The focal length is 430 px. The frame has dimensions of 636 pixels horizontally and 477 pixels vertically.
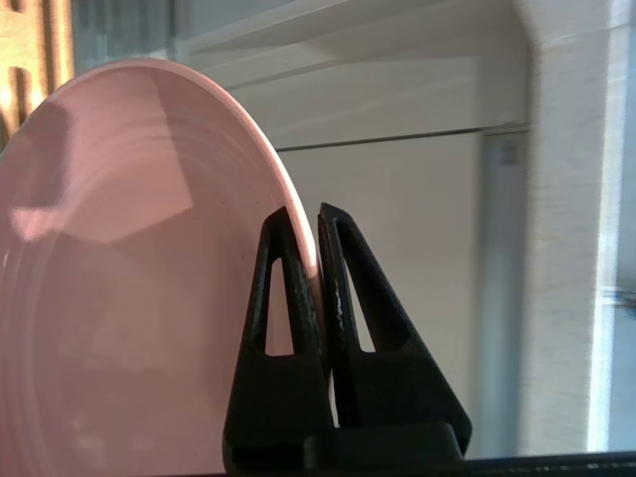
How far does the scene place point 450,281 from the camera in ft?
1.13

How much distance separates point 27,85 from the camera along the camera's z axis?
0.797 feet

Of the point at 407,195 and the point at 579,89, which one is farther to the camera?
the point at 407,195

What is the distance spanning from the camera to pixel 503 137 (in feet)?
1.04

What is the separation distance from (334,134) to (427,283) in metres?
0.16

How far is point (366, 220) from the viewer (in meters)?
0.38

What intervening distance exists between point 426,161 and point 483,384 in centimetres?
17.6

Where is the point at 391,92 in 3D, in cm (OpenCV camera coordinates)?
(6.0, -12.2, 36.8)

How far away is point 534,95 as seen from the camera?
11.13 inches

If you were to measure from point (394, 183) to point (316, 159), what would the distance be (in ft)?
0.27

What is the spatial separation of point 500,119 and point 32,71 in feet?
1.02

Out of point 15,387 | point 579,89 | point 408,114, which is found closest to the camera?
point 15,387

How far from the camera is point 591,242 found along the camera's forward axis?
10.63 inches

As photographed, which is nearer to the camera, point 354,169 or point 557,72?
point 557,72

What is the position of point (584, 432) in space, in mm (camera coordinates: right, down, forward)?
(166, 122, 281)

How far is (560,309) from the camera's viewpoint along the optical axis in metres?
0.28

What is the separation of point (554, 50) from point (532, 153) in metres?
0.06

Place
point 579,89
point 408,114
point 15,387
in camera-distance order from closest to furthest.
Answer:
point 15,387 → point 579,89 → point 408,114

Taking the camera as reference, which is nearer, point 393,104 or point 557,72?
point 557,72

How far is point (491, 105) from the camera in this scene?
0.32m

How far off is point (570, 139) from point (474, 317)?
138 millimetres

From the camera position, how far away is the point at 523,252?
0.973 feet

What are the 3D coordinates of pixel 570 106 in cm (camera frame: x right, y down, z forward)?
(14.9, -7.9, 27.0)
